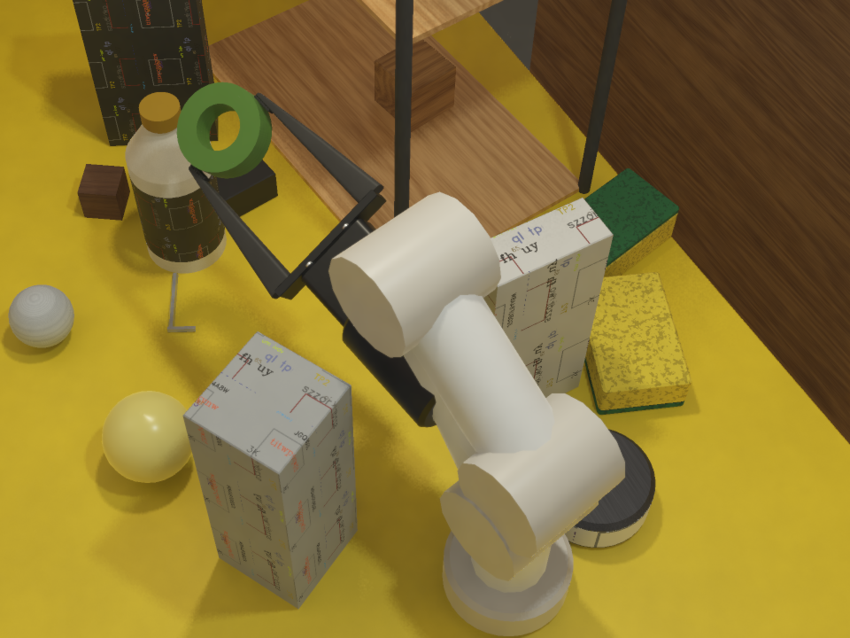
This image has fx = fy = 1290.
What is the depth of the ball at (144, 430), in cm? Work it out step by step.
True span ≈ 6.5 cm
Edge pixels: (139, 391), (151, 482)
Span in pixels = √((151 - 139)² + (482 - 391)²) = 92 px
Distance from the camera = focal length × true span / span in pixels = 1290 × 6.5 / 92 = 91.1 cm
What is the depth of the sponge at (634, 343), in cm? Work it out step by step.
True span ≈ 11.1 cm
Edge pixels: (627, 275), (642, 410)
Span in pixels = √((642 - 627)² + (410 - 275)²) = 136 px
Distance from the camera = focal length × true span / span in pixels = 1290 × 11.1 / 136 = 105.3 cm
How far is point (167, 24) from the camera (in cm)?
103.7
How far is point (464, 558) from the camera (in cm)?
89.0
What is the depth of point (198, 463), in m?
0.805
